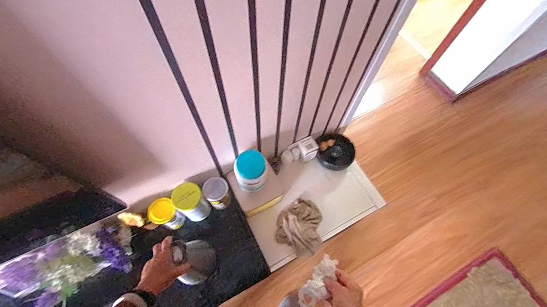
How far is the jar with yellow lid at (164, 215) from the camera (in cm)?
89.4
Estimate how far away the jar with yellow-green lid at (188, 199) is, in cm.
90.4
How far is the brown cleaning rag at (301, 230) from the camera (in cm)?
101.1
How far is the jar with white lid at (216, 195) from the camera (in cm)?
94.6
